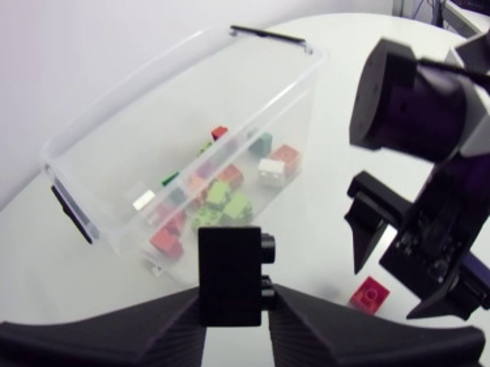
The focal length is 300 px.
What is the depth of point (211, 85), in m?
0.387
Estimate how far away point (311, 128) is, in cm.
45.1
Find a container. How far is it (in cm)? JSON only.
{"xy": [174, 89], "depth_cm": 35.1}
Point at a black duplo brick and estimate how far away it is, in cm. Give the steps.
Pixel: (230, 272)
Endpoints: (235, 226), (237, 326)
Size in pixels = sqrt((237 - 235)^2 + (326 - 226)^2) = 100 px
Physical size: about 3.4 cm
Depth = focal length * physical size / size in pixels = 300 * 3.4 / 100 = 10.2 cm
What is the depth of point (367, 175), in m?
0.235
